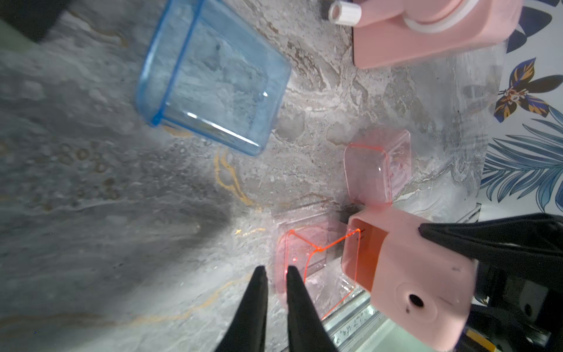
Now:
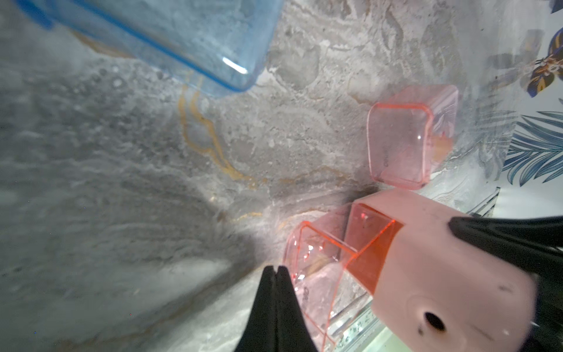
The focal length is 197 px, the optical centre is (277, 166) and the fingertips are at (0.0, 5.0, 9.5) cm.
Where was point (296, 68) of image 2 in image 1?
[288, 128]
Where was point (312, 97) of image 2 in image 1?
[300, 145]
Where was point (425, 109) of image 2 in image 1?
[382, 150]
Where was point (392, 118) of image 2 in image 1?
[361, 155]
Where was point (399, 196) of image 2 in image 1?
[378, 213]
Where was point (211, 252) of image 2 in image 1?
[230, 257]
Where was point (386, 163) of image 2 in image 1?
[359, 189]
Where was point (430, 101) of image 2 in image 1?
[386, 144]
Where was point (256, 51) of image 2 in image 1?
[265, 132]
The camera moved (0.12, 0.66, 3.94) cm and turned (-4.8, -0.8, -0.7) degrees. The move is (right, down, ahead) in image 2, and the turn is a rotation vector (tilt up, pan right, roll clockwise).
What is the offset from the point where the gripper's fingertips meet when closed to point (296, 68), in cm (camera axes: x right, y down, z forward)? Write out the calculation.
In image 1: (288, 128)
Lens distortion: small, but non-square pixels can throw off triangulation
Estimated depth ≈ 8.9 cm
Right of the camera ≈ 0.9 cm
Down from the camera ≈ -4.1 cm
From the fingertips = (right, down, depth) − fingertips = (0.9, -4.1, 8.9) − (0.0, 5.0, 9.5) = (0.9, -9.1, -0.6) cm
Is that point where the fingertips would close? no
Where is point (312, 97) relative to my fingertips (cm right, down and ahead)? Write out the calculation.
In image 1: (300, 145)
Lens distortion: small
Corrected for the turn = (300, 145) rotated by (4.8, 0.8, 0.7) degrees = (303, 128)
Parallax in y = 128 − 97 = 31 px
Pixels from centre = 128 − 166 = -38 px
Depth = (focal length × move down − pixels from centre × move ahead) / parallax = (197 × 0.66 − (-38) × 3.94) / 31 = (130.02 − (-149.72)) / 31 = 279.74 / 31 = 9.0 cm
Right of the camera ≈ 1.6 cm
Down from the camera ≈ -3.0 cm
From the fingertips = (right, down, depth) − fingertips = (1.6, -3.0, 9.0) − (0.0, 5.0, 9.5) = (1.6, -8.0, -0.5) cm
Is that point where the fingertips would close? no
